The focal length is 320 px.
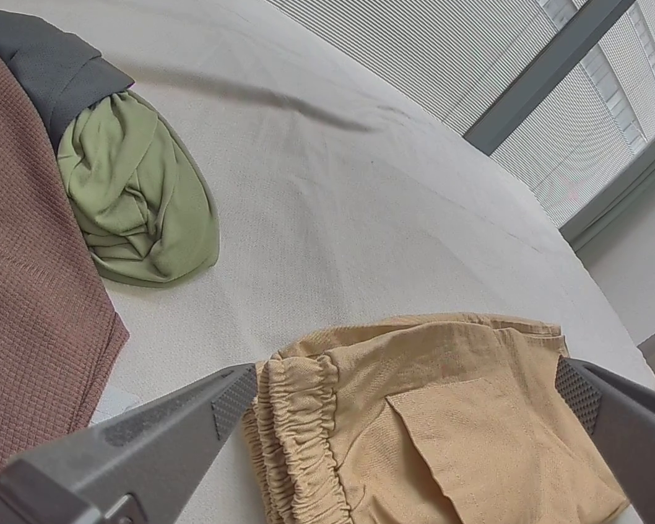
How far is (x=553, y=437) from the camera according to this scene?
0.269m

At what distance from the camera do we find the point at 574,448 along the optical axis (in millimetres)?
263

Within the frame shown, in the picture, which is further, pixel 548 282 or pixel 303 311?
pixel 548 282

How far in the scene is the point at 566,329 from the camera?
0.485m

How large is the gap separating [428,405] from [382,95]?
854 millimetres

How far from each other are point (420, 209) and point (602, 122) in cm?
158.1

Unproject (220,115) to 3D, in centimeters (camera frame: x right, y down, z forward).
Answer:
(-12.0, -15.1, 32.1)

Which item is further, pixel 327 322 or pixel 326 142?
pixel 326 142

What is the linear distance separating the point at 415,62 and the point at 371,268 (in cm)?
109.2

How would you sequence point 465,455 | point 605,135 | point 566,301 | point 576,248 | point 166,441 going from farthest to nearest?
point 576,248
point 605,135
point 566,301
point 465,455
point 166,441

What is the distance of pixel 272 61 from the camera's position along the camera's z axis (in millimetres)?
494

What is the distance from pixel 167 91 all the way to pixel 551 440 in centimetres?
53.1

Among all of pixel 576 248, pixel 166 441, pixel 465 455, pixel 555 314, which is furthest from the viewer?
pixel 576 248

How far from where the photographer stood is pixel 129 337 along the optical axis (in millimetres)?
166

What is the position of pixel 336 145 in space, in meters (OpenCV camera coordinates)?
(0.009, -0.163, 0.433)

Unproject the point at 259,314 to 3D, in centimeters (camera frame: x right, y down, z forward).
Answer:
(-4.6, 3.6, 22.2)

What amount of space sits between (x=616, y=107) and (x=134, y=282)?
6.515 ft

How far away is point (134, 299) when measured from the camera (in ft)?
0.597

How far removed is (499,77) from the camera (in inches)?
43.40

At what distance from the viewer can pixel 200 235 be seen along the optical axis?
20.5 centimetres

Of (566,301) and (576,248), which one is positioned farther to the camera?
(576,248)

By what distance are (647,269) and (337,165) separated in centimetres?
200.3

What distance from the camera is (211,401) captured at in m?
0.082
